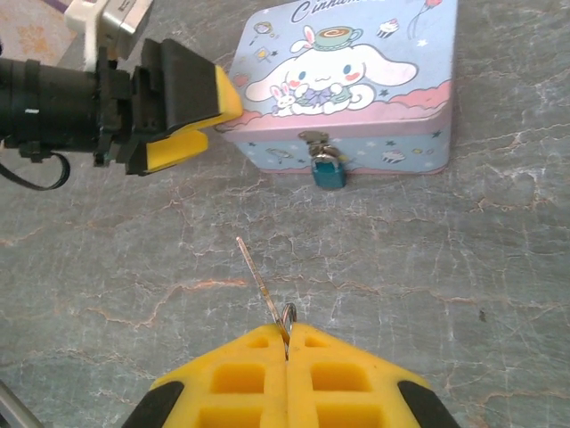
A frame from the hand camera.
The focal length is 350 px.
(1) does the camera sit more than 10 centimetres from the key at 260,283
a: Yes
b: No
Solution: a: Yes
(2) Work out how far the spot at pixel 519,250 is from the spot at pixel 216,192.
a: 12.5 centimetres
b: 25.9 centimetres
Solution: b: 25.9 centimetres
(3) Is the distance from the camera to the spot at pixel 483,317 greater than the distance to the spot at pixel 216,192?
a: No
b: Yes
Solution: a: No
